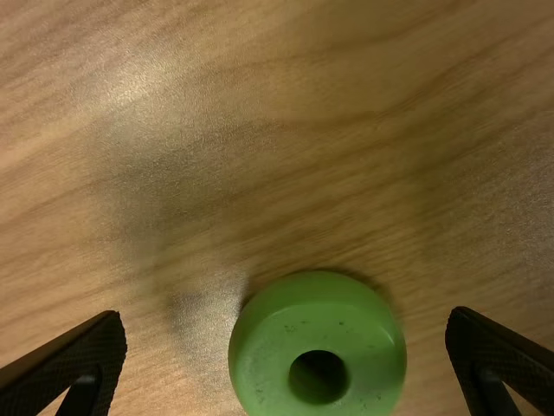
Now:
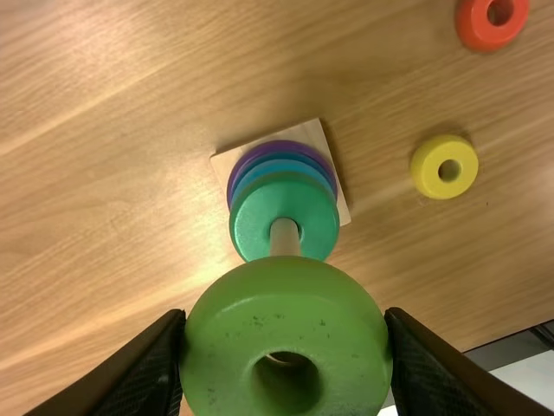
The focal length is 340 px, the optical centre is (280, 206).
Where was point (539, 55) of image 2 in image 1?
out of view
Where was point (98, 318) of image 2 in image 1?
out of view
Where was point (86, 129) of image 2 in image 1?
out of view
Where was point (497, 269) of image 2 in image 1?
out of view
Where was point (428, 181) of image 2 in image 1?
out of view
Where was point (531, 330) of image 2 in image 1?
out of view
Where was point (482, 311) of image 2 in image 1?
out of view
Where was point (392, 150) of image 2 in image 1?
out of view
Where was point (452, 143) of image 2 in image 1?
out of view
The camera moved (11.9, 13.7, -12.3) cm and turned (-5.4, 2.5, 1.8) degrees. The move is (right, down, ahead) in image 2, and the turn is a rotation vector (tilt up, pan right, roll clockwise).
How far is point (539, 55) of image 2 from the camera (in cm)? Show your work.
In image 1: out of view, so can't triangulate
Depth ≈ 24.5 cm
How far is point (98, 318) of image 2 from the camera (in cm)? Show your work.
In image 1: out of view, so can't triangulate
Depth ≈ 30.7 cm
